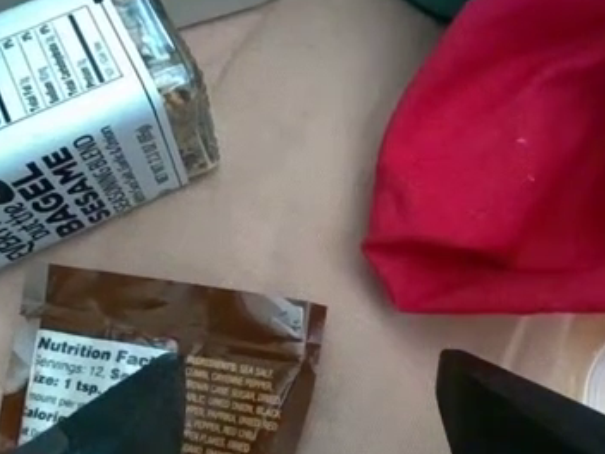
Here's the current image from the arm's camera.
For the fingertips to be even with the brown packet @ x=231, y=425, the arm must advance 0.02m.
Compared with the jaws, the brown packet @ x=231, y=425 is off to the left.
